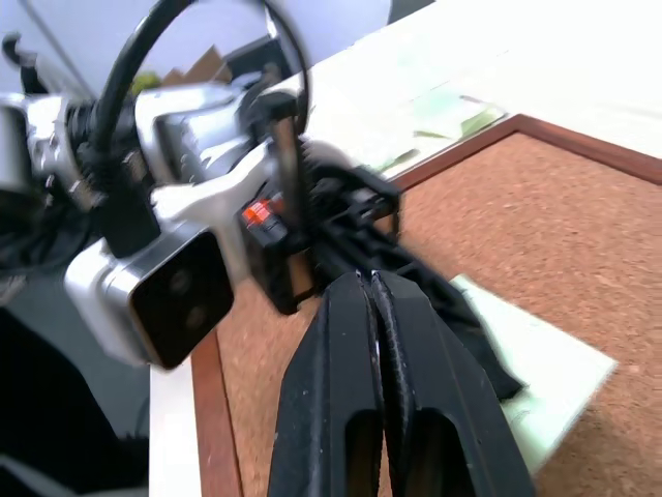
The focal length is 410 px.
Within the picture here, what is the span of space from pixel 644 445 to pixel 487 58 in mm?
490

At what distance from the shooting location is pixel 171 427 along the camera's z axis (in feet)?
0.758

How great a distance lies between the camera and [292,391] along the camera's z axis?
0.063 metres

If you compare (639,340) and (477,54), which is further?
(477,54)

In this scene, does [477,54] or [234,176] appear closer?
[234,176]

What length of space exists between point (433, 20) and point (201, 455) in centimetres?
78.5

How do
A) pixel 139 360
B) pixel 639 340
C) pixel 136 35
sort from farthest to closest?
pixel 639 340 → pixel 139 360 → pixel 136 35

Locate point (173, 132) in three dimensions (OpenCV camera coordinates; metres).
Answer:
(-0.083, -0.063, 0.221)

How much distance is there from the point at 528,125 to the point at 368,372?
0.294 m

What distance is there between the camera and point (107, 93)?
0.111m

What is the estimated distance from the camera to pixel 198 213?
0.474 feet

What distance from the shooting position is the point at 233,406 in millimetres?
223

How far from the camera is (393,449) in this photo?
0.220ft

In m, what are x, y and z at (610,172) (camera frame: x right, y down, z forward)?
(0.165, -0.044, 0.234)

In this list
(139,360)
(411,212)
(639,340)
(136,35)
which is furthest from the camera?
(411,212)

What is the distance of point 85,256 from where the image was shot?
12.7cm

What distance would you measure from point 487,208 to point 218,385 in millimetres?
192

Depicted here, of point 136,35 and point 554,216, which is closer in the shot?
point 136,35

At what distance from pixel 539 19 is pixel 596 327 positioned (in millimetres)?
533

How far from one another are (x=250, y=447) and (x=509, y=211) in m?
0.192

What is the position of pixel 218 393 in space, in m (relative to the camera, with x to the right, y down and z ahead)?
(-0.061, 0.082, 0.231)

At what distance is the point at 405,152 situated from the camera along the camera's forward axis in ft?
1.280

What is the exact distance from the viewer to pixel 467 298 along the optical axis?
0.391 feet
